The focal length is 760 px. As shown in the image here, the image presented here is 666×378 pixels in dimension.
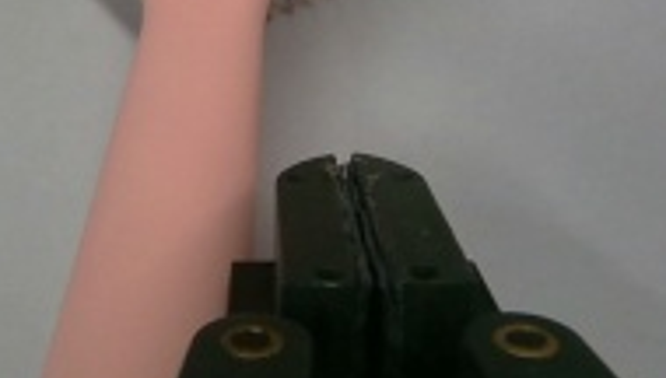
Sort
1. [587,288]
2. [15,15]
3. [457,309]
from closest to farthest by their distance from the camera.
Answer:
1. [457,309]
2. [587,288]
3. [15,15]

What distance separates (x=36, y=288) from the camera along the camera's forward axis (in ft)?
0.406

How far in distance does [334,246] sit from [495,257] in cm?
5.2

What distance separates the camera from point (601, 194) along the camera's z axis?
0.128 m

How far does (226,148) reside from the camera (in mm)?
92

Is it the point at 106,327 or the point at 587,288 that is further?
the point at 587,288

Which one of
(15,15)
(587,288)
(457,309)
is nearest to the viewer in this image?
(457,309)

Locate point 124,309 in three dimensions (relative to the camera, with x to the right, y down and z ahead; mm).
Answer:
(-23, 13, 84)

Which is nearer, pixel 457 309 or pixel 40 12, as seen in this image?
pixel 457 309

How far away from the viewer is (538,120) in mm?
133

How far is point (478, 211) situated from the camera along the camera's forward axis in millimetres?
127

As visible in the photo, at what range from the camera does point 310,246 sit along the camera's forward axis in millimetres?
79

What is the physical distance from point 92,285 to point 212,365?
0.090 ft

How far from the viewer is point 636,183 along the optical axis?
0.128 metres

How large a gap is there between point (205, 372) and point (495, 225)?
74 mm

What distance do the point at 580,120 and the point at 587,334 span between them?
0.119 feet

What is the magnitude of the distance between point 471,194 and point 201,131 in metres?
0.053

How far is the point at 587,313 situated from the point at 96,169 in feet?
0.276

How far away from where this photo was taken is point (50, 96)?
0.137 meters

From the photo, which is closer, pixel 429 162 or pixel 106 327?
pixel 106 327

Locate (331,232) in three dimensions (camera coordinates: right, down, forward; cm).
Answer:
(0.0, 0.5, 8.1)

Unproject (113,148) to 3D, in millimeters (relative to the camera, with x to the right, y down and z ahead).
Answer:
(-27, -5, 93)

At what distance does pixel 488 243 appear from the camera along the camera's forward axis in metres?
0.125
